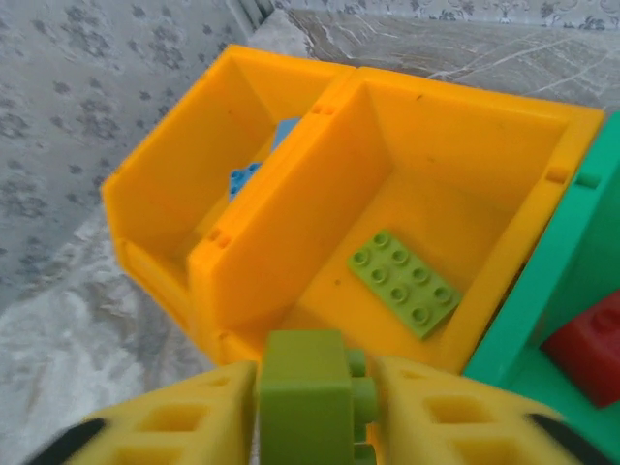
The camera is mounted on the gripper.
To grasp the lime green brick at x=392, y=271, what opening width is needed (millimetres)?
about 31 millimetres

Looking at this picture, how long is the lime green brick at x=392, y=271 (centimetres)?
about 6.3 centimetres

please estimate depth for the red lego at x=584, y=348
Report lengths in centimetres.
about 15.7 centimetres

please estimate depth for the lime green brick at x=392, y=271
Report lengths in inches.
about 8.5 inches

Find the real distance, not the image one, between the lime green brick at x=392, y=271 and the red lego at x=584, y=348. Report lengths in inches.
about 3.7 inches

